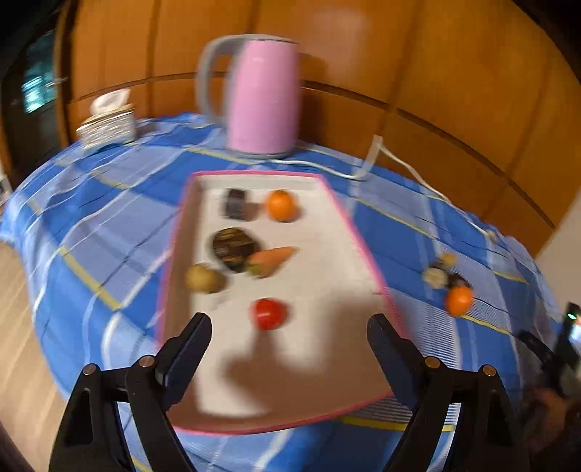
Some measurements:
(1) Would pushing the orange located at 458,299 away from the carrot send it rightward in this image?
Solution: Yes
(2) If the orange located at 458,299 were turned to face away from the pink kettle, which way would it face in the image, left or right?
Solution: Right
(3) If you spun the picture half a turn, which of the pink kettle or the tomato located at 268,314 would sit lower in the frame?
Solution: The pink kettle
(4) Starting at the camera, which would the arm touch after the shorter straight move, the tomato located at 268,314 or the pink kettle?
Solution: The tomato
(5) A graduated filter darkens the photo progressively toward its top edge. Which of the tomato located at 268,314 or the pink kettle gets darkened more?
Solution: The pink kettle
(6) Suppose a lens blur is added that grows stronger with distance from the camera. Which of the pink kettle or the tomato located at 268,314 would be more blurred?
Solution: The pink kettle
